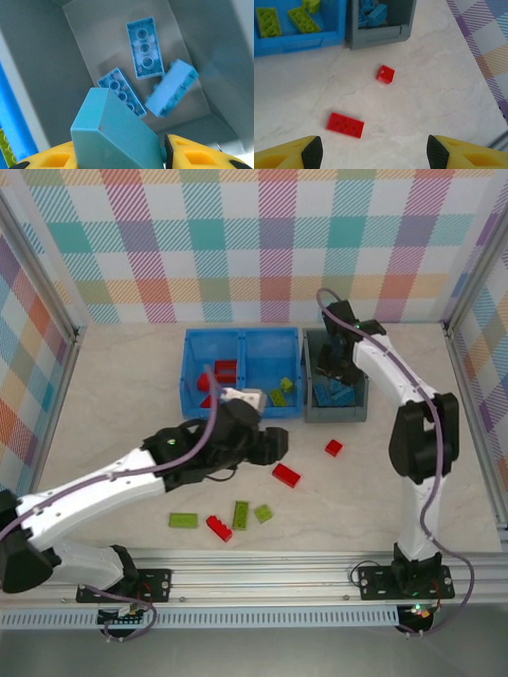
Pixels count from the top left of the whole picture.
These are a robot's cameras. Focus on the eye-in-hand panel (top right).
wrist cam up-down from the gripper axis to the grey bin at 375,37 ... up by 0.2 inches
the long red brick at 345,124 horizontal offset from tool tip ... left by 2.0 inches
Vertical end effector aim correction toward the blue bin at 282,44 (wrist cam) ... up
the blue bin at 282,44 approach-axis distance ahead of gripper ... 7.8 inches
